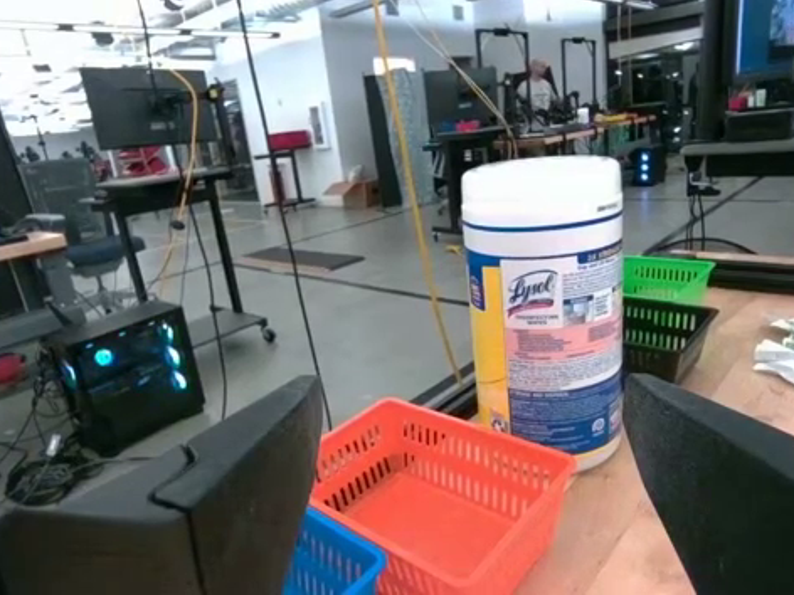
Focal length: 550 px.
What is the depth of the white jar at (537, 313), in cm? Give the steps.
Physical size ≈ 10.0 cm
Edges: (471, 313), (623, 313)
Size in the image = 623 − 471 = 152 px
Distance from the camera = focal length × physical size / size in the image = 550 × 10.0 / 152 = 36.2 cm
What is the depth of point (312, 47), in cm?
549.1
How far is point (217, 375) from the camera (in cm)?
243.7
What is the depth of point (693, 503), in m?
0.083
